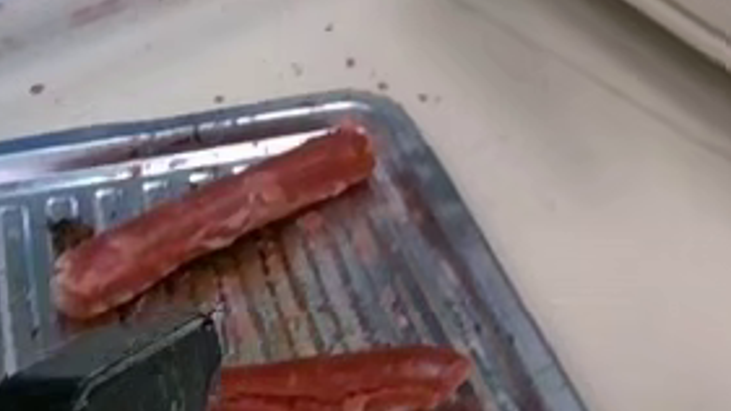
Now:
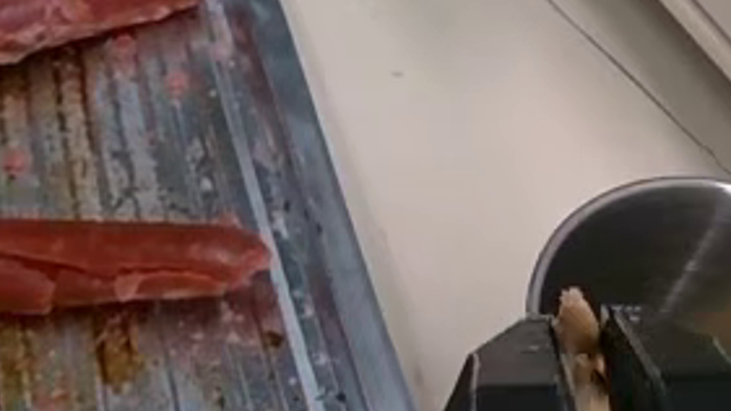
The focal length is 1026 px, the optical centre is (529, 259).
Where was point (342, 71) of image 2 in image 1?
[501, 212]
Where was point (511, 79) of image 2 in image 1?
[652, 195]
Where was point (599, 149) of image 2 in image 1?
out of view
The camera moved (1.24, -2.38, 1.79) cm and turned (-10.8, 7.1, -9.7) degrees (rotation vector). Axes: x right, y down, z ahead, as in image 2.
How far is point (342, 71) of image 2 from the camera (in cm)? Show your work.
Match in image 1: (501, 212)
Lens distortion: small
Corrected for the turn = (501, 212) rotated by (10.8, -7.1, 9.7) degrees = (396, -2)
Shift in y = -2 − 71 = -73 px
Pixels from centre = -2 − 259 = -261 px
Depth = (focal length × move down − pixels from centre × move ahead) ÷ shift = (1026 × (-2.38) − (-261) × 1.79) ÷ (-73) = (-2441.88 − (-467.19)) ÷ (-73) = -1974.69 ÷ (-73) = 27.1 cm
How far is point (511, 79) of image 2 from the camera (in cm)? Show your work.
Match in image 1: (652, 195)
Lens distortion: small
Corrected for the turn = (652, 195) rotated by (10.8, -7.1, 9.7) degrees = (552, 10)
Shift in y = 10 − 79 = -69 px
Pixels from centre = 10 − 259 = -249 px
Depth = (focal length × move down − pixels from centre × move ahead) ÷ shift = (1026 × (-2.38) − (-249) × 1.79) ÷ (-69) = (-2441.88 − (-445.71)) ÷ (-69) = -1996.17 ÷ (-69) = 28.9 cm
